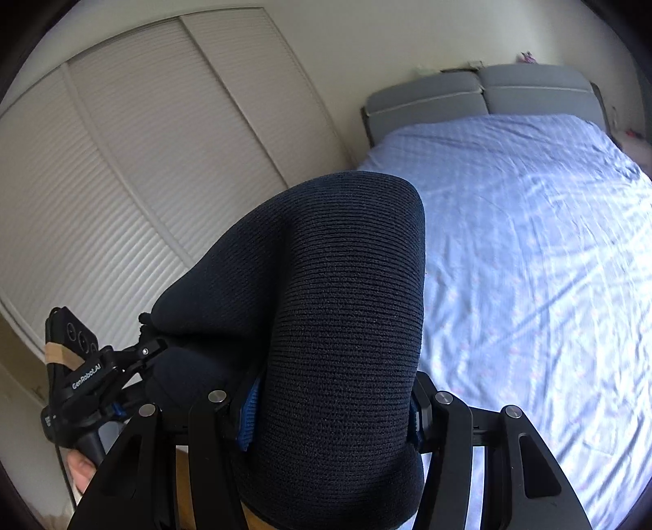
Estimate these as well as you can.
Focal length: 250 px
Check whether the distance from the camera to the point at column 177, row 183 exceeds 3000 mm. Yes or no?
No.
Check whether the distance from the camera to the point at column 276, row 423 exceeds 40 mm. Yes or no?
Yes.
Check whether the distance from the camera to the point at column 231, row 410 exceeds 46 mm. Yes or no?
Yes.
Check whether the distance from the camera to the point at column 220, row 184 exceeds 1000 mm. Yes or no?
Yes.
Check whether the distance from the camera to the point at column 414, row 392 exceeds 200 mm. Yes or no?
No.
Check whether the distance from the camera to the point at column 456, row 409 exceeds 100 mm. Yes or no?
No.
